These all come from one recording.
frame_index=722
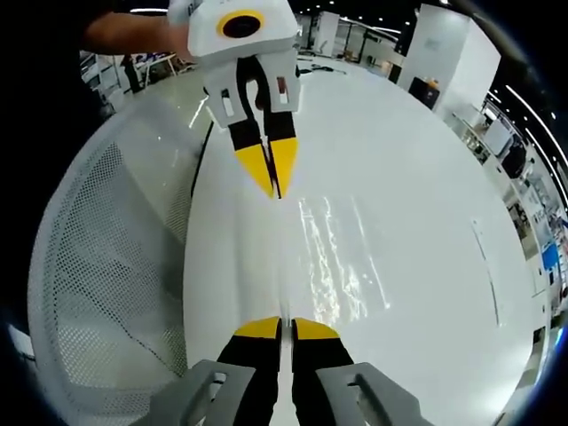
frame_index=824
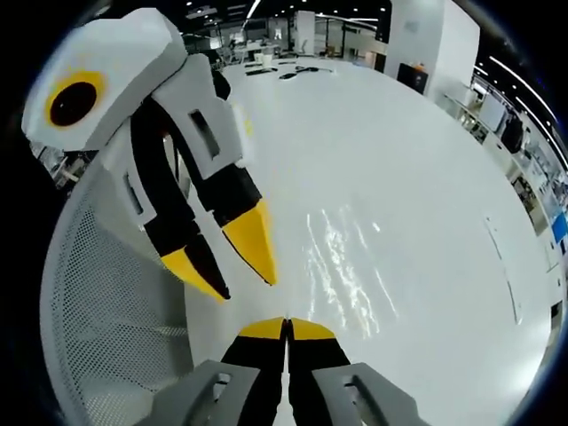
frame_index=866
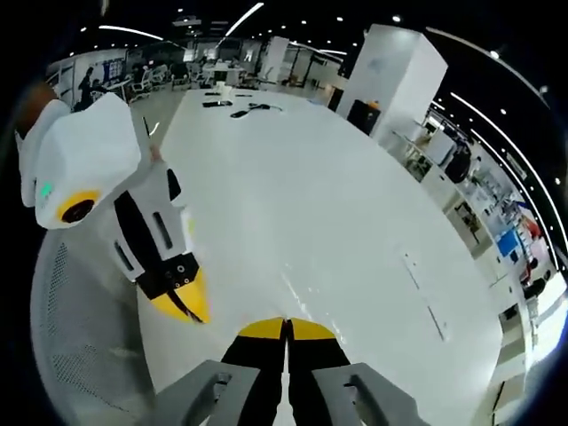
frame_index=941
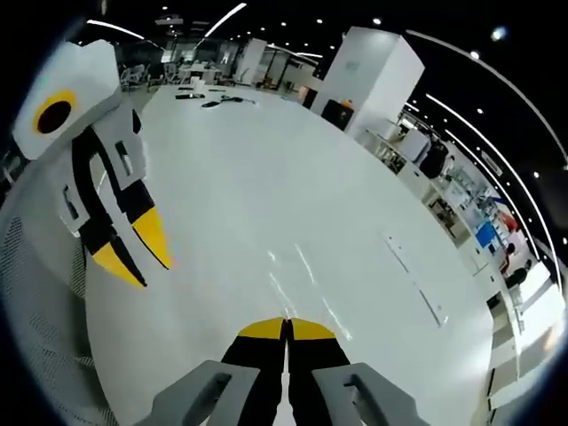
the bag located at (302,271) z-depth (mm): 280
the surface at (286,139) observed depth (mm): 627
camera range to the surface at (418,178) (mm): 1821
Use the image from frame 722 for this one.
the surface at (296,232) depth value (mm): 236
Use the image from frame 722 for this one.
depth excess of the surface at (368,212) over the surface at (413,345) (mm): 95
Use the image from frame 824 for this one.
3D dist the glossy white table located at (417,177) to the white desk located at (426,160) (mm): 103
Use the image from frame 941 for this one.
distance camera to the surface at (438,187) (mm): 1671
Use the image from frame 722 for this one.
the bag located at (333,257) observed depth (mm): 224
